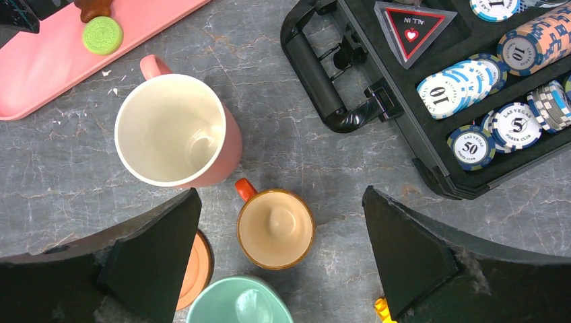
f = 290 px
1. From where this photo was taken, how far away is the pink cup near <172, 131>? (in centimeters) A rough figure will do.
roughly 26 centimeters
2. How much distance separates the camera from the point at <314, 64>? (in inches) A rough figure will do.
roughly 11 inches
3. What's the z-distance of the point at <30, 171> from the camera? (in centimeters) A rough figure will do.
roughly 32 centimeters
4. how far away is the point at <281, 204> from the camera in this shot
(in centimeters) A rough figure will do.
roughly 28 centimeters
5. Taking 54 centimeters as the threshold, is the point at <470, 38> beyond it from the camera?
nope
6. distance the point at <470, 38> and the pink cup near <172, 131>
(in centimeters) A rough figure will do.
roughly 27 centimeters
